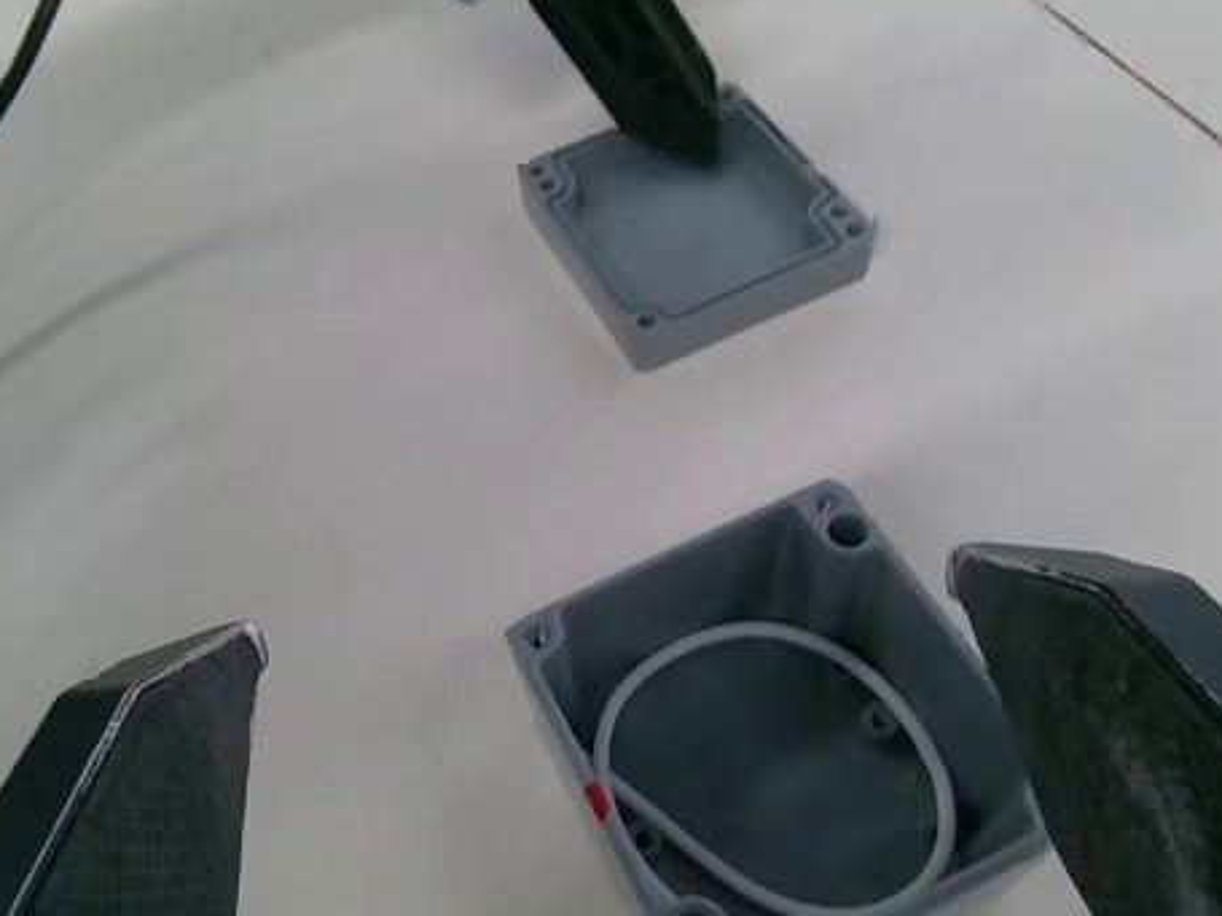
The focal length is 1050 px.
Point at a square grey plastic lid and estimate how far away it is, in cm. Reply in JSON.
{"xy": [680, 253], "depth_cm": 29.0}
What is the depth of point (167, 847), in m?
0.078
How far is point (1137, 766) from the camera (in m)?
0.074
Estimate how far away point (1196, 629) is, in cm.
7.3
